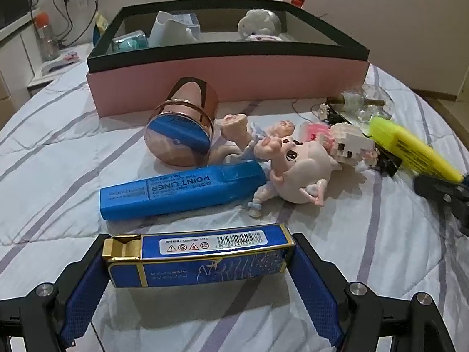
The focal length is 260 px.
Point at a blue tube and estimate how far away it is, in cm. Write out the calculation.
Pixel: (210, 185)
Edge pixels: (99, 205), (265, 176)
Size in the image = √((265 − 99)² + (205 − 176)²) = 169 px
Real size ≈ 9.9 cm
Depth = focal length × real size / size in the image = 260 × 9.9 / 169 = 15.2 cm
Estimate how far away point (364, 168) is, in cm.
16.9
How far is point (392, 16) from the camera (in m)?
1.189
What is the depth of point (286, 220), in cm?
14.4
